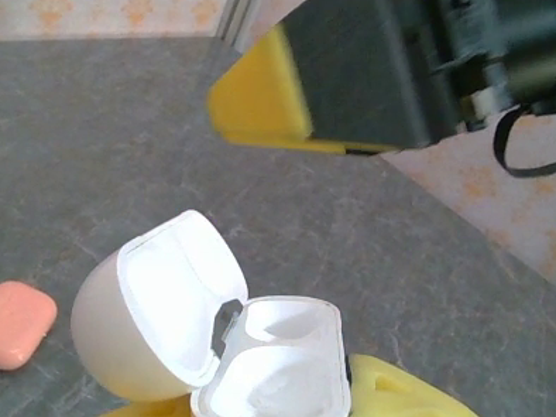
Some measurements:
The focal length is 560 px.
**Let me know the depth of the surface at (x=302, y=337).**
Close to 9.7 cm.

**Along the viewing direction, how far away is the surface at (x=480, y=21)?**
It's 17.7 cm away.

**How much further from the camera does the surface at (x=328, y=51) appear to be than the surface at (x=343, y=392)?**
Approximately 8.8 cm.

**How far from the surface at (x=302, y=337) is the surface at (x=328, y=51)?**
Somewhere around 9.4 cm.

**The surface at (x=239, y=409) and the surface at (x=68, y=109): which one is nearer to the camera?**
The nearer one is the surface at (x=239, y=409).

